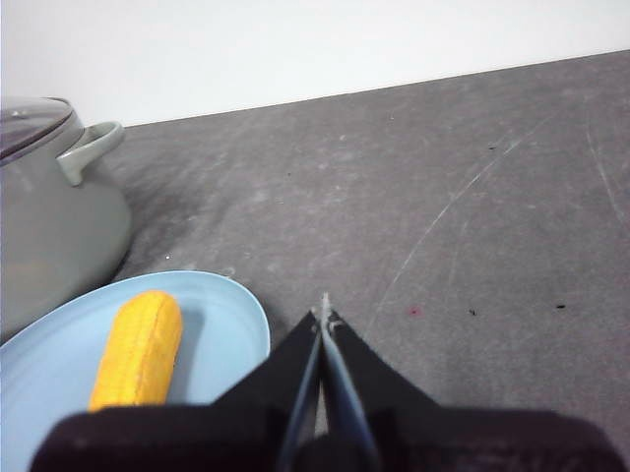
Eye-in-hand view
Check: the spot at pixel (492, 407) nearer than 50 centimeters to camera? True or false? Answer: true
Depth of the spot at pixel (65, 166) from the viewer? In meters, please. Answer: 0.330 meters
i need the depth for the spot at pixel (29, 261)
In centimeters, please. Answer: 31.2 centimeters
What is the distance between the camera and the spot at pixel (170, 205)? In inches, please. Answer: 20.2 inches
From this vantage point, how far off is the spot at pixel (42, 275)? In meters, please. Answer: 0.321 meters
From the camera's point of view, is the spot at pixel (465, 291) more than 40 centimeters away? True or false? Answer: false
